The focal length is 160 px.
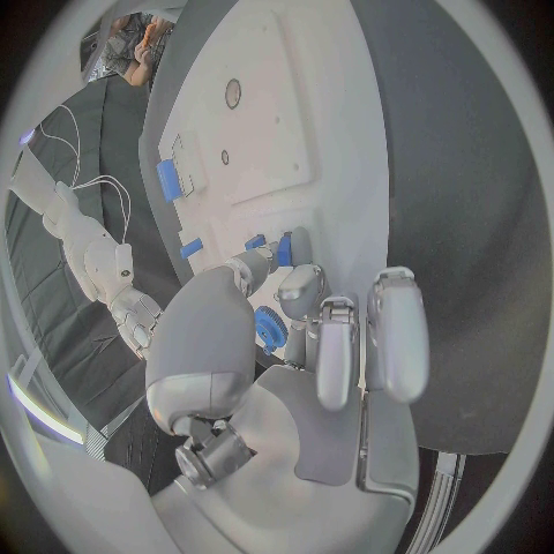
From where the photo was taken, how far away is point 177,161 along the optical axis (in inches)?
7.08

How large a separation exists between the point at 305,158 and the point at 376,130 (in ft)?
0.16

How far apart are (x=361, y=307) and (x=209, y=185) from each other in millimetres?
211

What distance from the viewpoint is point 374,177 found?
78 mm

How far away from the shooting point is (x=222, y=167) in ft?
0.48

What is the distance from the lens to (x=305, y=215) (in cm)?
11.5

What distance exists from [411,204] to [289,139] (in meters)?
0.09

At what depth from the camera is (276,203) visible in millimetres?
133

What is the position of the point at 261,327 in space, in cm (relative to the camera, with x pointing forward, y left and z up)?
(22.2, 2.6, -5.6)

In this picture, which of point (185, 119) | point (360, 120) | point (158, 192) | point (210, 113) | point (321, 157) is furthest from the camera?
point (158, 192)

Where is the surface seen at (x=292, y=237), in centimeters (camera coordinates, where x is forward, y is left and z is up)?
(12.3, -1.0, 2.6)

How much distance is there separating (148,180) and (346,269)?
652 millimetres

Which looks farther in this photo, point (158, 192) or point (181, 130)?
point (158, 192)

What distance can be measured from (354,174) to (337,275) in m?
0.07

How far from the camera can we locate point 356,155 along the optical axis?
7.9 cm

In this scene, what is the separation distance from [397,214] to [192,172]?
0.732 ft

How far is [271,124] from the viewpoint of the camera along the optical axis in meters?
0.09

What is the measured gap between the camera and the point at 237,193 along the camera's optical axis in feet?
0.48

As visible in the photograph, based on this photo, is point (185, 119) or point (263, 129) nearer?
point (263, 129)

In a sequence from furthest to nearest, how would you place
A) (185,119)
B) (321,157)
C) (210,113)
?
(185,119), (210,113), (321,157)

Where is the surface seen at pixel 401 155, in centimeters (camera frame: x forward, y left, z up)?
(6.8, -7.5, 6.1)

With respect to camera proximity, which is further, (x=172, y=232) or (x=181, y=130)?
(x=172, y=232)

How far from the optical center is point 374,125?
0.212 feet
